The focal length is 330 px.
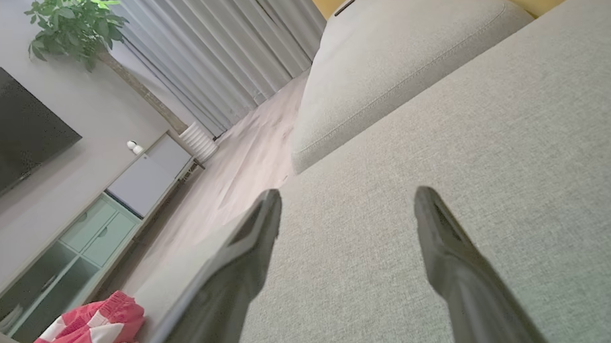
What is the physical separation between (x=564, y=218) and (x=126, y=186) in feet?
9.35

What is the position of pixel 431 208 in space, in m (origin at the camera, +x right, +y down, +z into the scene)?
(0.036, 0.010, 0.090)

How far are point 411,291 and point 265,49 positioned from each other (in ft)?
13.14

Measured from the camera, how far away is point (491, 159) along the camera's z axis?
0.765ft

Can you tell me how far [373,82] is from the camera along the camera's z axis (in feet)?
2.20

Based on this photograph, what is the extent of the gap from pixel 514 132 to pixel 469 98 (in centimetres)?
9.4

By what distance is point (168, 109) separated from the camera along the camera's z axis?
12.076 feet

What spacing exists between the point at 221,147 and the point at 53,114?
143.6cm

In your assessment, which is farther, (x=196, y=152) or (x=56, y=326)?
(x=196, y=152)

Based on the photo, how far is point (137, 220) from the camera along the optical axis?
254.3cm

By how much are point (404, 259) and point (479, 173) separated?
84 millimetres

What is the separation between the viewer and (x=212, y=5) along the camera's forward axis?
3.69m

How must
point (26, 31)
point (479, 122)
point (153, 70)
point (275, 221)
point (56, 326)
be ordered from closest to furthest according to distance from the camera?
point (275, 221) < point (479, 122) < point (56, 326) < point (26, 31) < point (153, 70)

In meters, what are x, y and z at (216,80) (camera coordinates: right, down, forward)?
(-1.058, -1.107, 4.131)

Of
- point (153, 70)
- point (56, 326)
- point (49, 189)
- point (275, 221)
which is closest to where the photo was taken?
point (275, 221)

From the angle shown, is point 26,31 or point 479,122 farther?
point 26,31

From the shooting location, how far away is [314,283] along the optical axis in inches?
10.70

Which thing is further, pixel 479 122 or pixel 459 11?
pixel 459 11

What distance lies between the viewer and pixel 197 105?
4329 mm

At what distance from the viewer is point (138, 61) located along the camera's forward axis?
4.00 metres

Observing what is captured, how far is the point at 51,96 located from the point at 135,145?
735 mm

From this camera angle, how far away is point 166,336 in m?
0.06

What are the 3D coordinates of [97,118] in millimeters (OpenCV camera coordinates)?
(-1855, -479, 3155)
